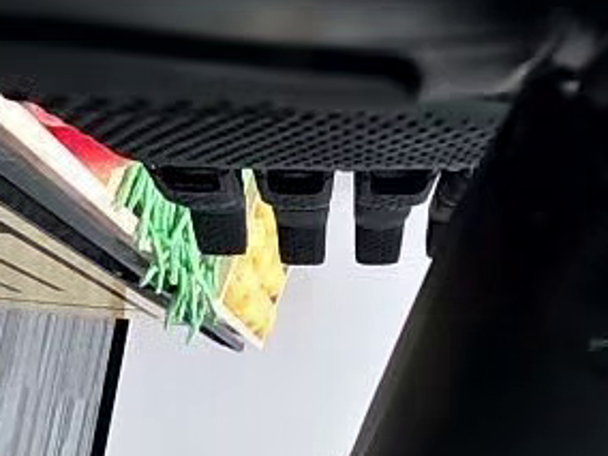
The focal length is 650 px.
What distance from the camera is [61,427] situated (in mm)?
1799

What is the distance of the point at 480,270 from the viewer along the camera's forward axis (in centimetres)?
5.6

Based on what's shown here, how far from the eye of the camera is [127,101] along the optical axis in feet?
0.231

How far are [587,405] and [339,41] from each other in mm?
37

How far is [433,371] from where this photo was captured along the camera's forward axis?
0.061m

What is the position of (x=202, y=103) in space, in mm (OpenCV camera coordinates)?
(-10, -12, 69)

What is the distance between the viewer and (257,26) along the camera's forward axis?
0.180ft

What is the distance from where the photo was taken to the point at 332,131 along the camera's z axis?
2.86 inches

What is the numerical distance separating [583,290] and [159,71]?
1.63 inches

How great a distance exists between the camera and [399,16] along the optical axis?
0.054 meters

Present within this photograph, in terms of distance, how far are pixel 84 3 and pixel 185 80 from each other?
11mm

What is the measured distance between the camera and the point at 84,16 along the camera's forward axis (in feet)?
0.188

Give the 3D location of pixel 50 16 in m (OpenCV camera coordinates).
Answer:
(-0.020, -0.017, 0.058)

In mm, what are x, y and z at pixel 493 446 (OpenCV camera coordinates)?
(18, 20, 56)

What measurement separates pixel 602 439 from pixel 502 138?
28 millimetres

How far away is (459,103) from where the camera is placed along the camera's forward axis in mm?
61
